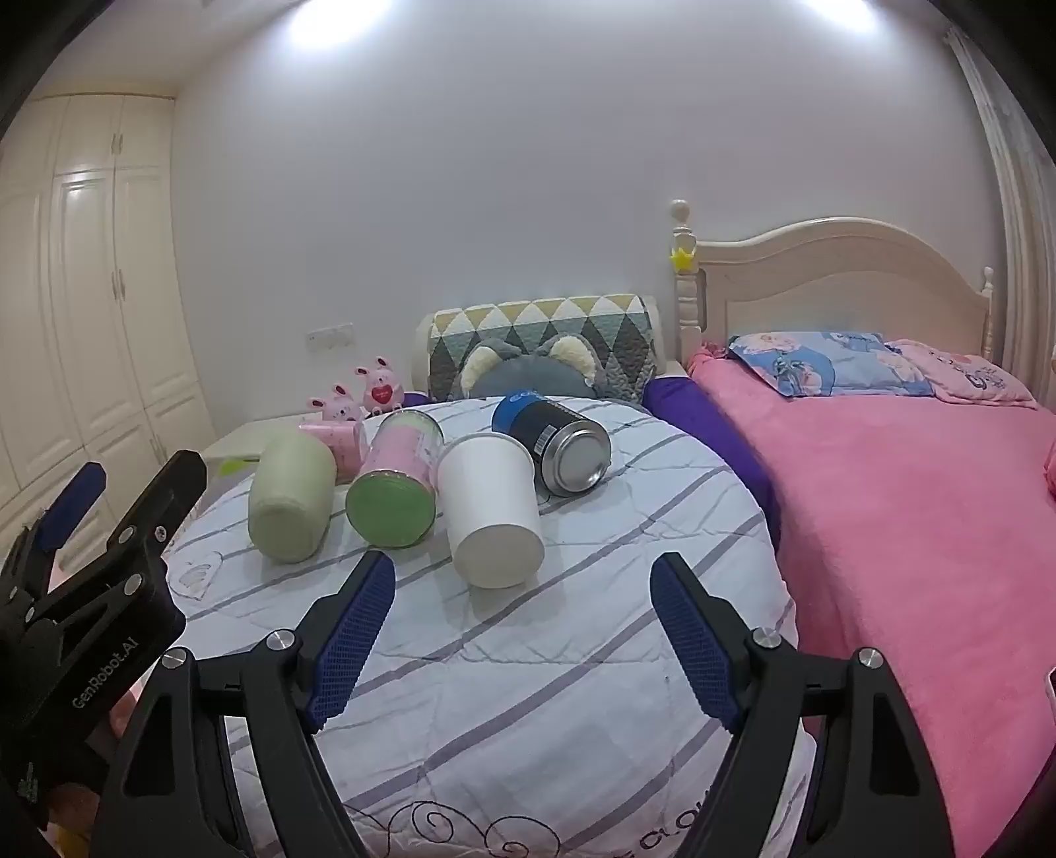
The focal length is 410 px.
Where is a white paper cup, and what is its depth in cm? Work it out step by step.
Position in the image: (486, 474)
Opposite edges: (444, 515), (536, 504)
Size in pixels = sqrt((536 - 444)^2 + (515 - 504)^2) = 93 px
Real size: about 5.4 cm
Depth = focal length * real size / size in pixels = 410 * 5.4 / 93 = 23.8 cm
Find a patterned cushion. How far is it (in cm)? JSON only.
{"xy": [614, 323], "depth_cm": 107.8}
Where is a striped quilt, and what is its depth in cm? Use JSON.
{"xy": [533, 719], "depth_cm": 14.9}
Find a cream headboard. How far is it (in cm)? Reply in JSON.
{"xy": [830, 272], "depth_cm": 97.8}
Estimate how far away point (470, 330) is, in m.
1.155
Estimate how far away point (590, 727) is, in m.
0.142
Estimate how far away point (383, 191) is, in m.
1.130
